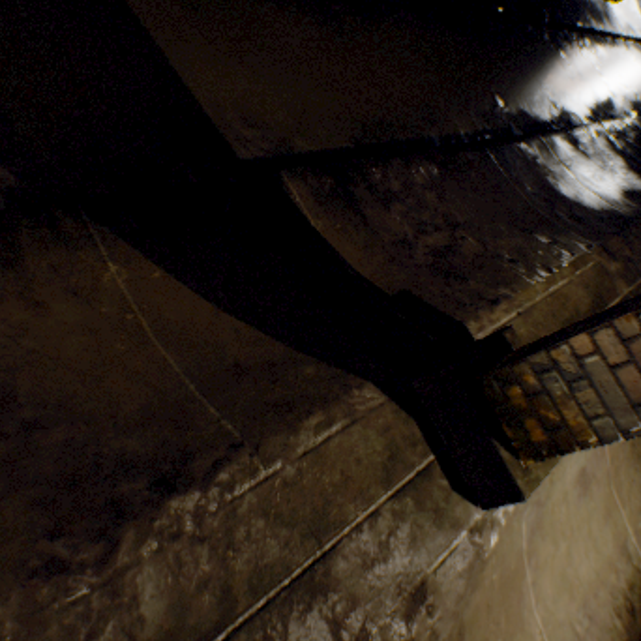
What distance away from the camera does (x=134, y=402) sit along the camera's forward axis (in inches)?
84.1

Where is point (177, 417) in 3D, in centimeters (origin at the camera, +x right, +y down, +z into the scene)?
(-52, 34, 216)

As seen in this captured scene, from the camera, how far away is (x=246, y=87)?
3.68 m

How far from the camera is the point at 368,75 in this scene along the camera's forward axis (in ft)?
15.3

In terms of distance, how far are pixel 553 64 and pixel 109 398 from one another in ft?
25.2

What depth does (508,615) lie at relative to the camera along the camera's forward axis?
115 inches

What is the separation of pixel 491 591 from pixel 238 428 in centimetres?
145

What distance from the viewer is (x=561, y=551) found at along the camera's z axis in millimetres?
3373

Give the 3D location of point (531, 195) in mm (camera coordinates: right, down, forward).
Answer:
(1794, -1081, 5139)

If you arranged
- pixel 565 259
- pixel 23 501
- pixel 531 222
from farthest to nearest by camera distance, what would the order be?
1. pixel 531 222
2. pixel 565 259
3. pixel 23 501

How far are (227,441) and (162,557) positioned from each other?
0.45 metres

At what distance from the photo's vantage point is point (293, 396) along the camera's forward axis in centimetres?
242

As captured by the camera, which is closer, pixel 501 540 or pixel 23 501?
pixel 23 501

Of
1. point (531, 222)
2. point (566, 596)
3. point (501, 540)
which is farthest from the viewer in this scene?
point (531, 222)

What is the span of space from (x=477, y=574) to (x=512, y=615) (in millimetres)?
471

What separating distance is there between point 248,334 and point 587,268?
2.99 metres

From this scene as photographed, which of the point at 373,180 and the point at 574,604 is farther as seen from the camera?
the point at 373,180

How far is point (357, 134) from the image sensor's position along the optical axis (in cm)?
423

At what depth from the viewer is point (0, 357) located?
2015mm

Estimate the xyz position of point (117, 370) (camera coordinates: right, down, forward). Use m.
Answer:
(-0.75, 0.18, 2.20)

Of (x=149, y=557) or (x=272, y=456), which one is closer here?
(x=149, y=557)

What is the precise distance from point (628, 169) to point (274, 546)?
6.76 m

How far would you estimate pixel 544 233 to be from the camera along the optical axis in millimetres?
4693
